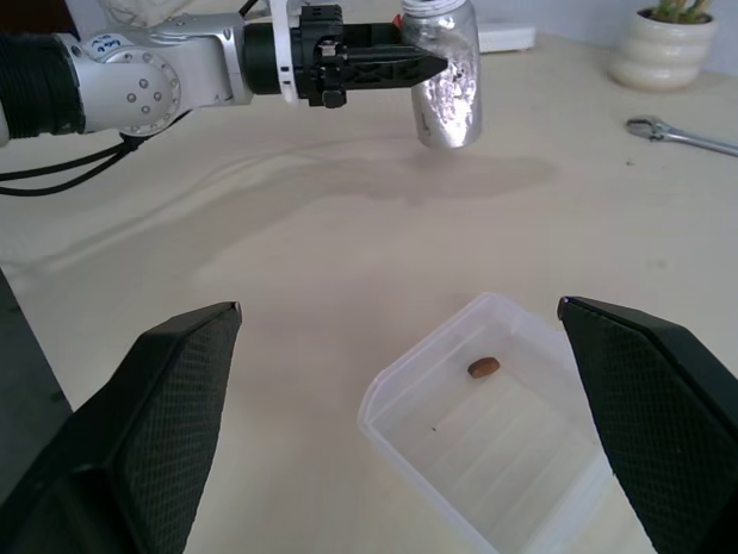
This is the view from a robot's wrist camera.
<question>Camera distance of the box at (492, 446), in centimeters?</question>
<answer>25.3 centimeters or so.</answer>
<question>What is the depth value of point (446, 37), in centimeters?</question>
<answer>Close to 31.5 centimeters.</answer>
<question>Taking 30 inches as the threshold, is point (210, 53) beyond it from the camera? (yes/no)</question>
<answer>no</answer>
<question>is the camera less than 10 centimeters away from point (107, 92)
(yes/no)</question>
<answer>no</answer>
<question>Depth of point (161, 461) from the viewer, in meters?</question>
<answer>It's roughly 0.064 meters from the lens.</answer>
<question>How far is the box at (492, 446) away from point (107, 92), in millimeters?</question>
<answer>Straight line: 298 millimeters.</answer>
